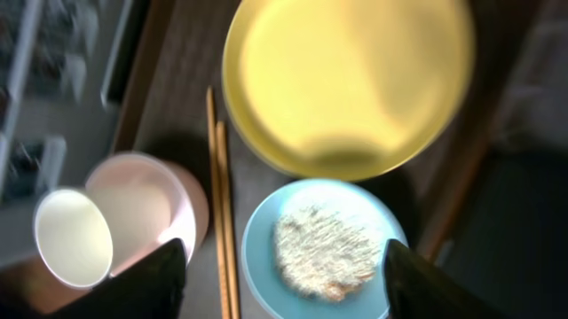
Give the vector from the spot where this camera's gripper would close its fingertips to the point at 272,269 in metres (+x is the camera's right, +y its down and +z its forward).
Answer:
(-0.008, 0.066, 0.164)

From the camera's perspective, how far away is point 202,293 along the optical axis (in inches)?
11.47

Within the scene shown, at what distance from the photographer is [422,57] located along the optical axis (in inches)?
8.52

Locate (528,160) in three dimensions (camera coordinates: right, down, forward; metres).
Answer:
(0.184, 0.002, 0.212)

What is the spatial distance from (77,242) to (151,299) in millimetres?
190

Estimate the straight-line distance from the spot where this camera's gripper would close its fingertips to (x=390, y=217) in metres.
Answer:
0.159

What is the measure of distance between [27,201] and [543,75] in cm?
41.5

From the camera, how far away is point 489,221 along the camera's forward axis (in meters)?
0.223

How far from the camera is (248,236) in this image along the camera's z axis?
0.243 m

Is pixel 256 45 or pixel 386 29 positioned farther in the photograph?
pixel 256 45

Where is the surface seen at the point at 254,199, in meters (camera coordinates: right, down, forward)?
(-0.025, 0.039, 0.269)

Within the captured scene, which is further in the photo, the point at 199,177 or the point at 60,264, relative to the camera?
the point at 199,177

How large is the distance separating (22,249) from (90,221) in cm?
10.3

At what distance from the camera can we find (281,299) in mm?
250

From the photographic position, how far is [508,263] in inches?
8.76

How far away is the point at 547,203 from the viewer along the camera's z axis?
21.3 centimetres

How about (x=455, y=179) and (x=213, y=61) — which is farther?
(x=213, y=61)

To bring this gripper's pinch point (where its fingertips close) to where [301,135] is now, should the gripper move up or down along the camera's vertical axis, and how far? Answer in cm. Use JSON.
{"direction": "up", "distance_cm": 5.5}

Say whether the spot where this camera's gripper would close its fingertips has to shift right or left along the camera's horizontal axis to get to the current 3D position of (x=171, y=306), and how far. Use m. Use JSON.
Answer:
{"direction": "left", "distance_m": 0.032}

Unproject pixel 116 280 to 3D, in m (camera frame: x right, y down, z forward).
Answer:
(-0.038, 0.028, 0.066)

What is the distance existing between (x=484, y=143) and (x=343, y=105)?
11.0cm

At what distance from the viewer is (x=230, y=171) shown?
27.2cm

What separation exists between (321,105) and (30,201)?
0.262 metres

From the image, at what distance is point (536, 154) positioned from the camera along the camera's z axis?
21.0cm

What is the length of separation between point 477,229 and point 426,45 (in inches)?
5.85
